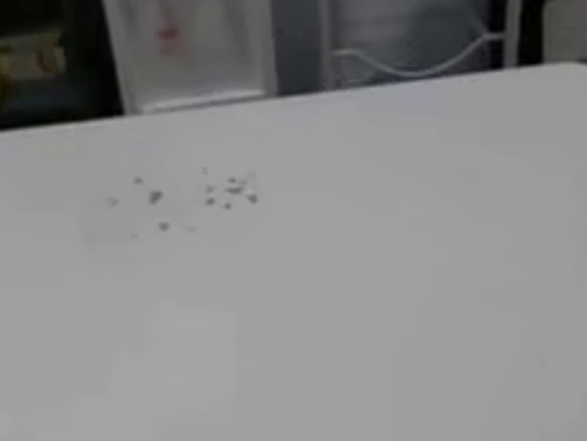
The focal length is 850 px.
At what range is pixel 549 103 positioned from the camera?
656mm

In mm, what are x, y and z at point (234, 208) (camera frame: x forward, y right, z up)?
(564, -41, 7)

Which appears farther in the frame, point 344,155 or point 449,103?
point 449,103

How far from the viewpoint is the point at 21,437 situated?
1.274ft

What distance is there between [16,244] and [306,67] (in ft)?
4.776

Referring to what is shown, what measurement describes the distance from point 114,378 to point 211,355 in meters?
0.052

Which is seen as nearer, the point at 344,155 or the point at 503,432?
the point at 503,432

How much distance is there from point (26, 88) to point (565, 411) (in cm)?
156.2

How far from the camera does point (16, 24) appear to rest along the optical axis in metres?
1.858

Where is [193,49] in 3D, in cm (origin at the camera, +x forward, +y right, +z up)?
(157.8, -18.8, 30.8)

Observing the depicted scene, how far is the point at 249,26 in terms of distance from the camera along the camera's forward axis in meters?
1.563

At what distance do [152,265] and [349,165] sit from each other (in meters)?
0.166

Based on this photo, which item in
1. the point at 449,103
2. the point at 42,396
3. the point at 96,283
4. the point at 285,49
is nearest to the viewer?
the point at 42,396

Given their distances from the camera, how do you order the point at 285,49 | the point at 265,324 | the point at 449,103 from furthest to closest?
the point at 285,49 > the point at 449,103 > the point at 265,324

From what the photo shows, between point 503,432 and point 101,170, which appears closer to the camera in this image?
point 503,432

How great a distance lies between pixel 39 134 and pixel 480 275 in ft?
1.312

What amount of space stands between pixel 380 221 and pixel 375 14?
146.5 centimetres

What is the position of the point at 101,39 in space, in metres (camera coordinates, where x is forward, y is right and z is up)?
(1.806, -0.412, 0.382)

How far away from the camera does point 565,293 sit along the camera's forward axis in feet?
1.499

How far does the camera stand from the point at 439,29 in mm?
1943

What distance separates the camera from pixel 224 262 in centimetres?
50.8

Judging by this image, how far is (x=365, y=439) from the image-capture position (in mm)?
375

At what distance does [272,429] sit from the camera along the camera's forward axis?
1.256 feet
